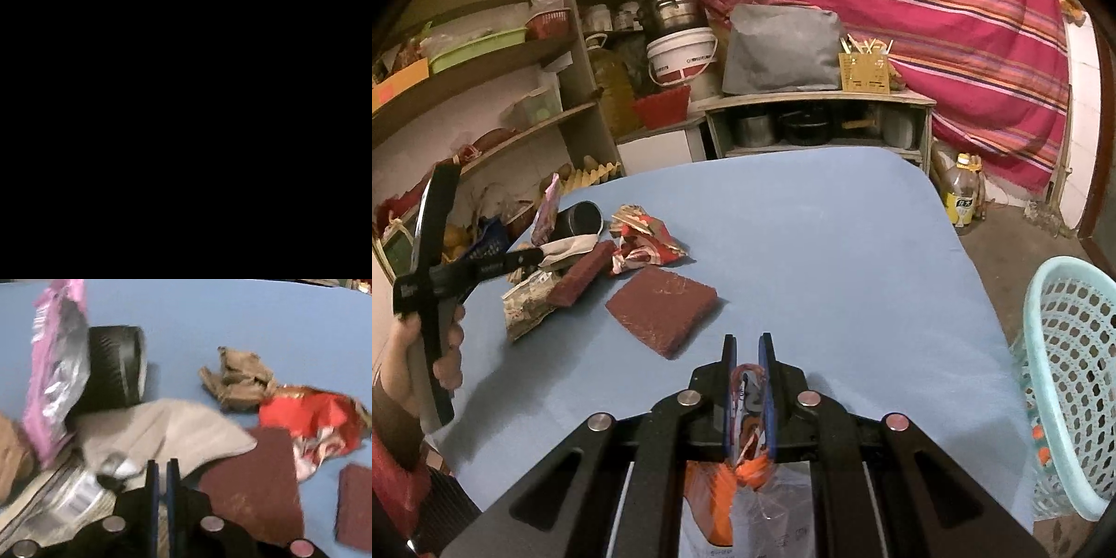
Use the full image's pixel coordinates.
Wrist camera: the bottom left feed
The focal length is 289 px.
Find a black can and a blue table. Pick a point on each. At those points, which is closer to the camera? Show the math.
Black can: at (117, 370), depth: about 17.9 cm
Blue table: at (301, 328), depth: about 30.0 cm
Depths: 17.9 < 30.0
Closer to the camera: black can
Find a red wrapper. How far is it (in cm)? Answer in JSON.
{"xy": [315, 417], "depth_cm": 17.1}
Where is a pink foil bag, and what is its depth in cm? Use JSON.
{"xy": [56, 365], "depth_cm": 14.6}
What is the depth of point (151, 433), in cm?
16.3
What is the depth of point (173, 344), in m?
0.268
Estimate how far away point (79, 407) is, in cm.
18.5
